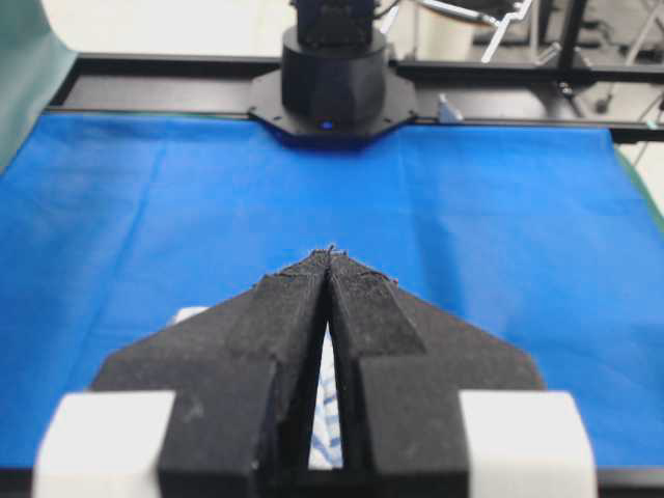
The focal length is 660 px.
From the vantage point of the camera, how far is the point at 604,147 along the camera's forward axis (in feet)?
2.65

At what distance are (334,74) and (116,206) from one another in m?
0.29

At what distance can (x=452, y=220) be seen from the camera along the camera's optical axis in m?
0.67

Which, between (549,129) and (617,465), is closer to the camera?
(617,465)

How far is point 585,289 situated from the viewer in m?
0.57

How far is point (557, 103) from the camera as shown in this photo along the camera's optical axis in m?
0.91

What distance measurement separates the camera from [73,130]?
816mm

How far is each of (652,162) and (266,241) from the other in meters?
0.49

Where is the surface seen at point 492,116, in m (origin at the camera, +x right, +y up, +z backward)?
(0.226, 0.168, -0.869)

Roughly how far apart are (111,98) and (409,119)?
1.318 feet

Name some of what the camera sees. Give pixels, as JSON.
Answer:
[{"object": "towel", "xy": [326, 410]}]

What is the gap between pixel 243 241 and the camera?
632 mm

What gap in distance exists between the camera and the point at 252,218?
2.181 ft

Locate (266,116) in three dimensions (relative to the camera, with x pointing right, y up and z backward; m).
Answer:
(-0.067, 0.157, -0.812)

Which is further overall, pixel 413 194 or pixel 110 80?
pixel 110 80

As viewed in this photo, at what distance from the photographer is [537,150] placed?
796mm

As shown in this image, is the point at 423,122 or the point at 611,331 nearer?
the point at 611,331

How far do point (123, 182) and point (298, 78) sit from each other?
0.24 metres
